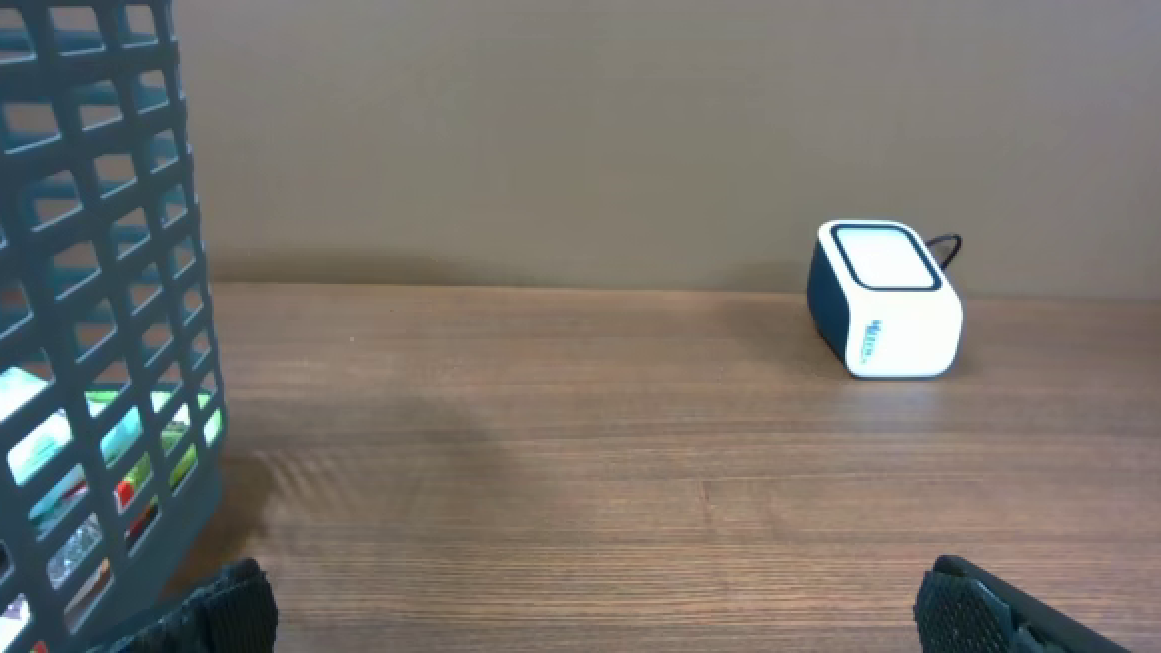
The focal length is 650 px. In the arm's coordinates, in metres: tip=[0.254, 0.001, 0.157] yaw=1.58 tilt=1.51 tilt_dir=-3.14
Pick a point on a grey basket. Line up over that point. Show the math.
Grey basket: pixel (85, 299)
Going straight down, the gripper lands: below the picture
Gap right in the picture ≈ -0.178 m
Gap up in the picture ≈ 0.139 m
Picture right, in the arm's axes = (cos(yaw), sin(yaw)) = (cos(1.58), sin(1.58)) = (-0.009, 1.000)
Picture up, in the arm's axes = (-sin(yaw), cos(yaw)) = (-1.000, -0.009)
Move = gap right * picture right + gap up * picture up = -0.178 * (-0.009, 1.000) + 0.139 * (-1.000, -0.009) = (-0.137, -0.179) m
New position = tip + move = (0.254, 0.001) + (-0.137, -0.179) = (0.117, -0.178) m
Length of the move = sqrt((-0.137)^2 + (-0.179)^2) = 0.225 m
Lined up to begin with (within 0.02 m)? 0.225 >= 0.02, so no
